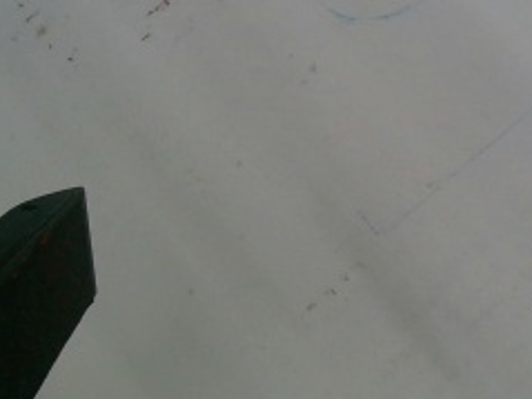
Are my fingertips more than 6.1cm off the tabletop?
Yes.
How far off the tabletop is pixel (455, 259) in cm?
0cm.
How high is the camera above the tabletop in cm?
22cm.
